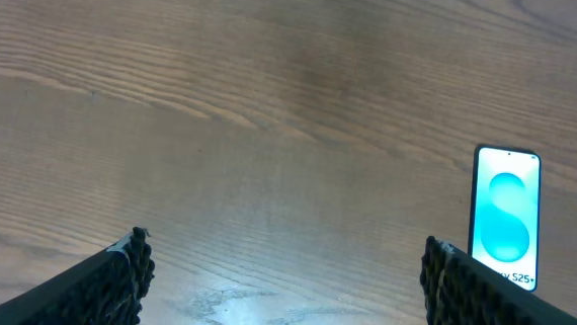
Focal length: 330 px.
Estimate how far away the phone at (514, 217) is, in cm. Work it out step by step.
Real span ≈ 7.8 cm
Opposite edges: (471, 216), (539, 219)
Apparent span = √((539 - 471)² + (219 - 216)²) = 68 px
Distance from the camera = focal length · real span / apparent span = 330 · 7.8 / 68 = 37.9 cm
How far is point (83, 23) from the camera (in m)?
0.429
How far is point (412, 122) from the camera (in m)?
0.404
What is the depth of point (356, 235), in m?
0.380
